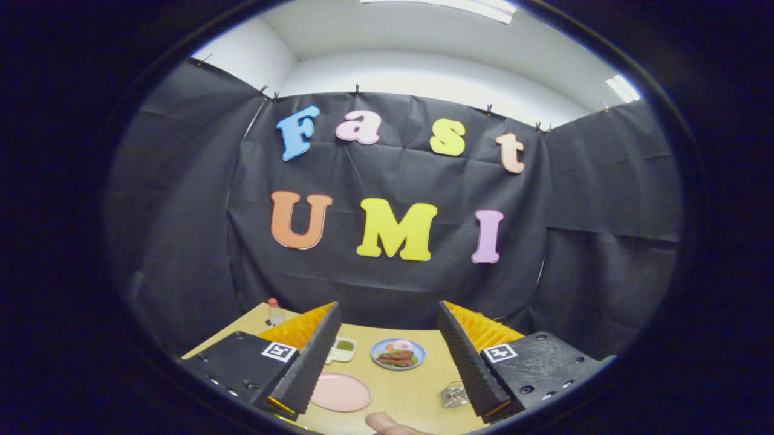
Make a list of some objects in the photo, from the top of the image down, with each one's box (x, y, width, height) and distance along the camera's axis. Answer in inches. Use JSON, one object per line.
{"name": "black curtain", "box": [228, 93, 322, 236], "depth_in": 37.2}
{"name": "blue letter", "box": [276, 105, 44, 56], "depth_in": 36.3}
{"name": "yellow letter", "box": [430, 118, 36, 38], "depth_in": 37.3}
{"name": "orange letter", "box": [495, 133, 30, 41], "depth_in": 36.6}
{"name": "orange letter", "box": [271, 191, 62, 59], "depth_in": 35.6}
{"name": "yellow letter", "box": [356, 198, 81, 63], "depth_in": 36.3}
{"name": "purple letter", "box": [472, 210, 32, 53], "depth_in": 35.8}
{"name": "plastic bottle", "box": [268, 298, 18, 28], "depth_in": 20.3}

